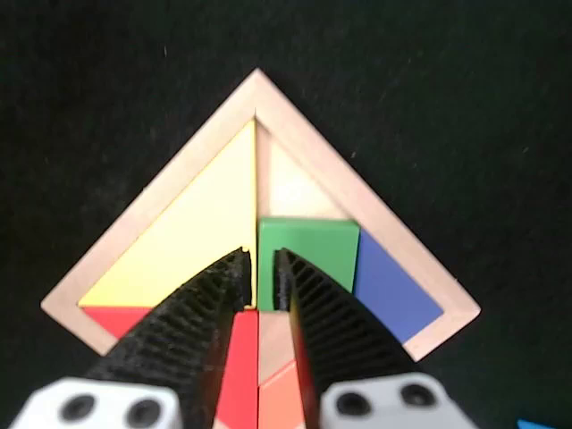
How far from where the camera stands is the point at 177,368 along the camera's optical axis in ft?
0.276

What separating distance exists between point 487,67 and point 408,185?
47mm

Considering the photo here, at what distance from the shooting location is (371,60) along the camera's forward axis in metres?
0.138

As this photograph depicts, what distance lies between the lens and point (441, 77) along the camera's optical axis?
5.49 inches

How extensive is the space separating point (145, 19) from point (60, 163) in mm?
60

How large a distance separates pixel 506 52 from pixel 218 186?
0.356 ft

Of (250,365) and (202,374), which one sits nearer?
(202,374)

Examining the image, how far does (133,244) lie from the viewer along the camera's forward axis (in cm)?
15.3

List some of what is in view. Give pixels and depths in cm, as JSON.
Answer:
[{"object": "square wooden tray", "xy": [361, 205], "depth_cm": 15.2}]

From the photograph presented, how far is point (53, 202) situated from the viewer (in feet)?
0.500

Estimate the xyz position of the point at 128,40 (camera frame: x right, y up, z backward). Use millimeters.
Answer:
(-51, 56, -136)

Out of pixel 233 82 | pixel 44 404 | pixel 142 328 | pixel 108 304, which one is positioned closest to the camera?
pixel 44 404

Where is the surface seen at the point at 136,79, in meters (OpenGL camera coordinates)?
(-0.050, 0.044, -0.140)

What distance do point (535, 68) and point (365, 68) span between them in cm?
5.8

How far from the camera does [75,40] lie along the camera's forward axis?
0.136 meters

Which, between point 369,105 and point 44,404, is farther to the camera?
point 369,105

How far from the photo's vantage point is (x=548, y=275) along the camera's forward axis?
161 millimetres

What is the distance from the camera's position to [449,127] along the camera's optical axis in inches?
5.69
